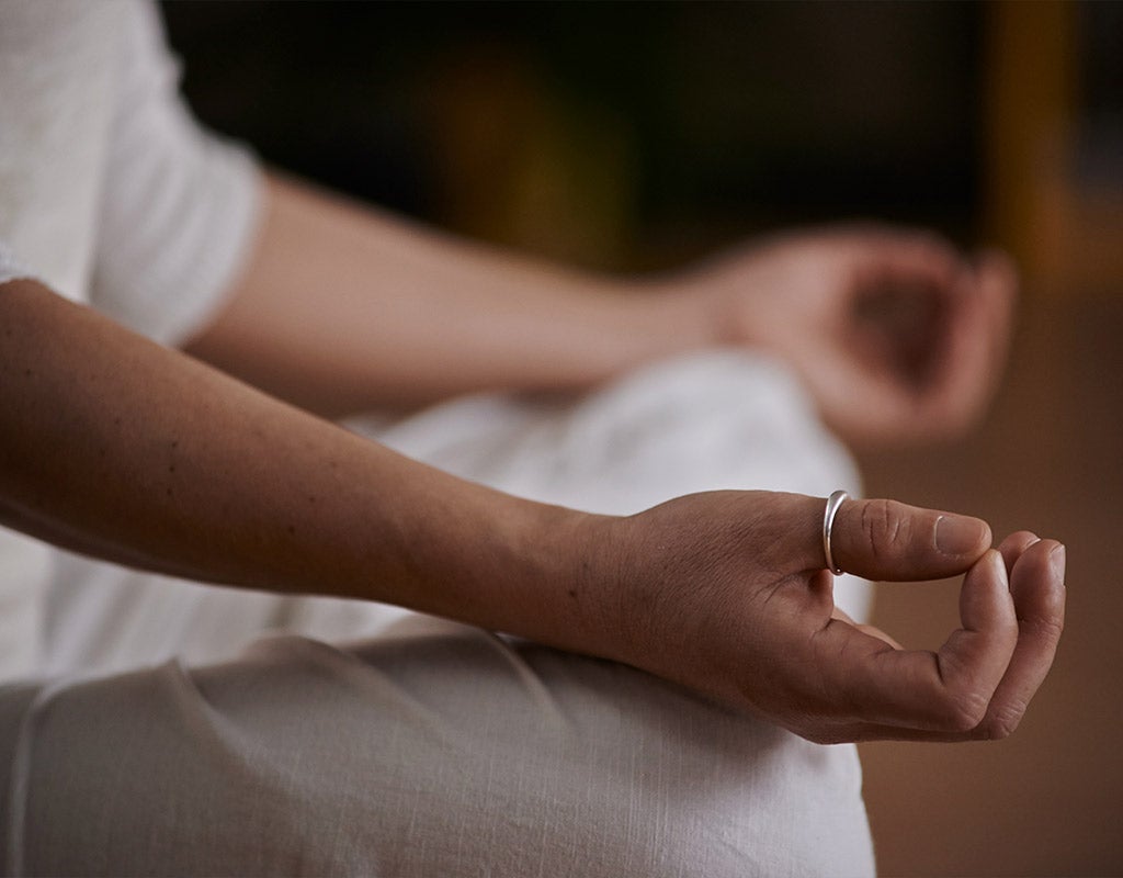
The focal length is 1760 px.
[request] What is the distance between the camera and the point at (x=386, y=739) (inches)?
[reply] I'd say 20.5 inches.
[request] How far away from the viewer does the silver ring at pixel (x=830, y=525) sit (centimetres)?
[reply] Somewhere near 47.2 centimetres.
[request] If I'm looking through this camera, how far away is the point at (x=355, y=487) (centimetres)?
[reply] Approximately 52.2 centimetres.
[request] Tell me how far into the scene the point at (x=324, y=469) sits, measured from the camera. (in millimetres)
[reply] I'd say 523 millimetres.
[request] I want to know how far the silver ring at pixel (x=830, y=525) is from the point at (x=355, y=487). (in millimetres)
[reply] It comes to 142 millimetres.
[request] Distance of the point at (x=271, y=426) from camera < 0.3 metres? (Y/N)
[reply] N
